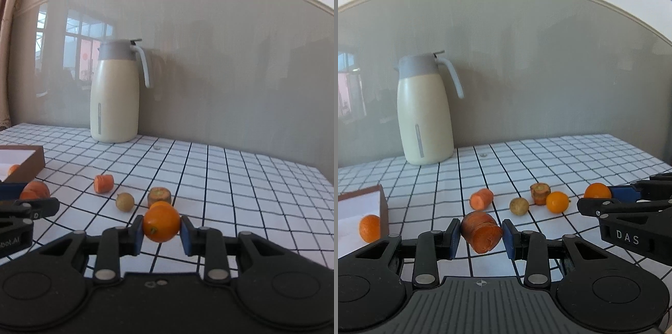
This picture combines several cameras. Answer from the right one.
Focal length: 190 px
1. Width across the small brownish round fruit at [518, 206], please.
around 2.8 cm
